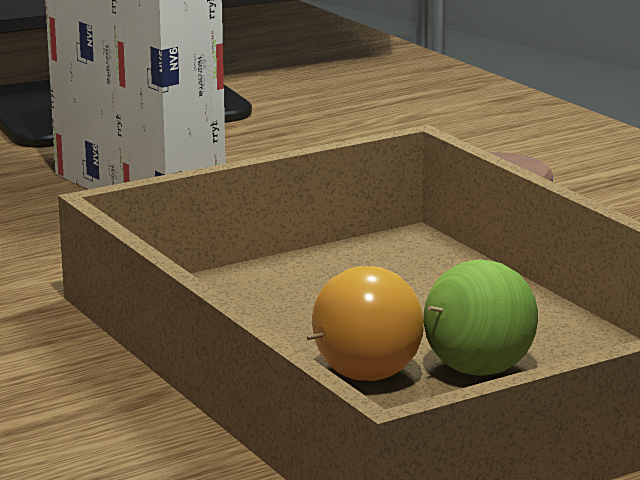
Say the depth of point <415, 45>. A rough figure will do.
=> 190 cm
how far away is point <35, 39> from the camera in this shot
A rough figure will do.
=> 193 cm
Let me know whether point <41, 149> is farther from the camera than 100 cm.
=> yep
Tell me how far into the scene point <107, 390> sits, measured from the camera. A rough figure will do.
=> 115 cm
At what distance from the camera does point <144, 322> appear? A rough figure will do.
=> 118 cm
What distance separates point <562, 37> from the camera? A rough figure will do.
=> 469 cm
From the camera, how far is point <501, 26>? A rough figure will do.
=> 481 cm
